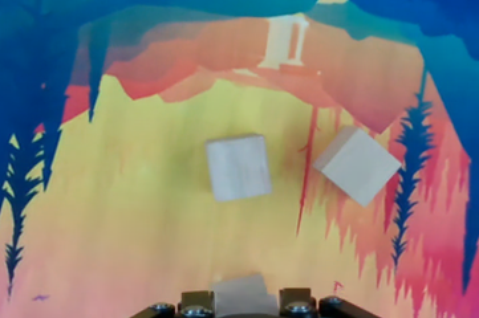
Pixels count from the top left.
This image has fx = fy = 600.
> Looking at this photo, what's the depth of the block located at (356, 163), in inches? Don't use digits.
Twelve inches
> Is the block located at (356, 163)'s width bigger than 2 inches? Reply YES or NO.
NO
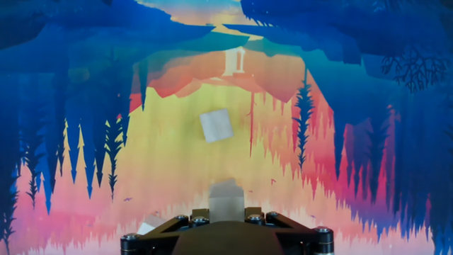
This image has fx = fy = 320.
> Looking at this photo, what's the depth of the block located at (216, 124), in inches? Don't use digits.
Thirteen inches
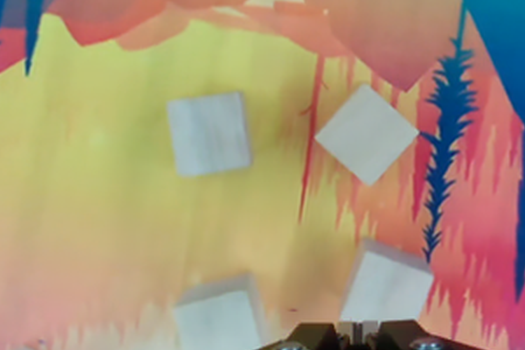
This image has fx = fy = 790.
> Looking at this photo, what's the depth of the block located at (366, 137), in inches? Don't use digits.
Twelve inches
